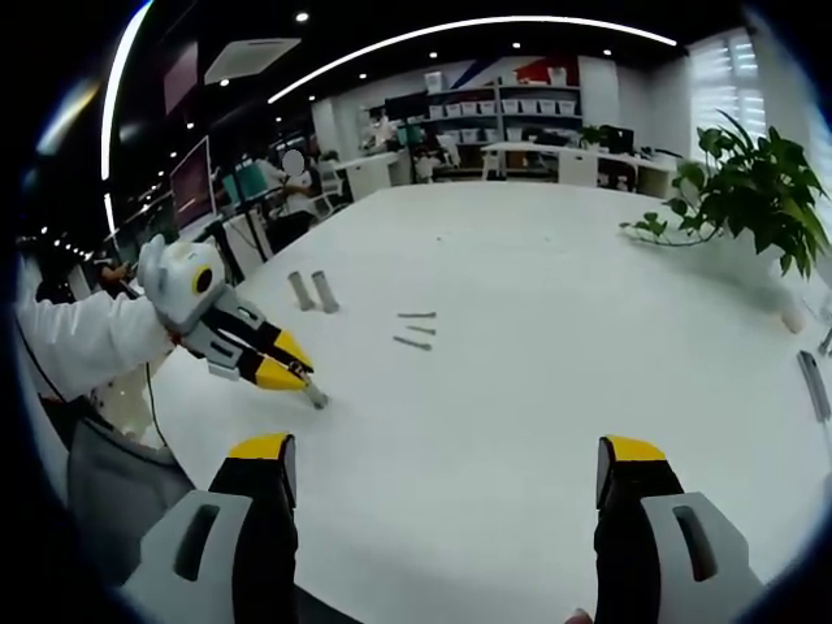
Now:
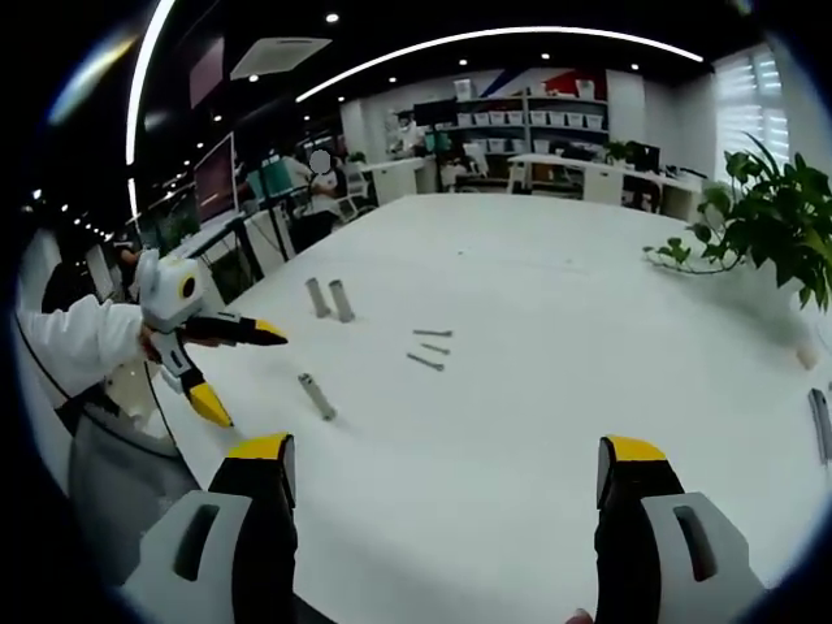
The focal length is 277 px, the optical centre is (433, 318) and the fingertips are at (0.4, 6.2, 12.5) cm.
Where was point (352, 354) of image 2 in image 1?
[340, 342]
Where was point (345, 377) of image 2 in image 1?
[334, 365]
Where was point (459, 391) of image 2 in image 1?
[447, 370]
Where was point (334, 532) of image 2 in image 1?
[337, 533]
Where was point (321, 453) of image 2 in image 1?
[316, 442]
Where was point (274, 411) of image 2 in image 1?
[267, 405]
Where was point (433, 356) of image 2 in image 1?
[419, 337]
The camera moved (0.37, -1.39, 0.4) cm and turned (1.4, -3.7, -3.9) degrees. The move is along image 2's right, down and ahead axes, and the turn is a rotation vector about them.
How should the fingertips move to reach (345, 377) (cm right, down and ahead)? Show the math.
Match in image 1: (334, 365)
Lens distortion: too large to triangulate
Depth by eye ~ 31.5 cm
Right of the camera ~ -10.6 cm
Down from the camera ~ 7.1 cm
From the fingertips = (right, down, depth) - fingertips = (-10.6, 7.1, 31.5) - (0.4, 6.2, 12.5) = (-11.0, 0.9, 19.0) cm
Between the fingers? no
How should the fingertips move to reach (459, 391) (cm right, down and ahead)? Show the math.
Match in image 1: (447, 370)
Lens distortion: too large to triangulate
Depth by eye ~ 28.0 cm
Right of the camera ~ 2.8 cm
Down from the camera ~ 7.7 cm
From the fingertips = (right, down, depth) - fingertips = (2.8, 7.7, 28.0) - (0.4, 6.2, 12.5) = (2.4, 1.5, 15.5) cm
Between the fingers? no
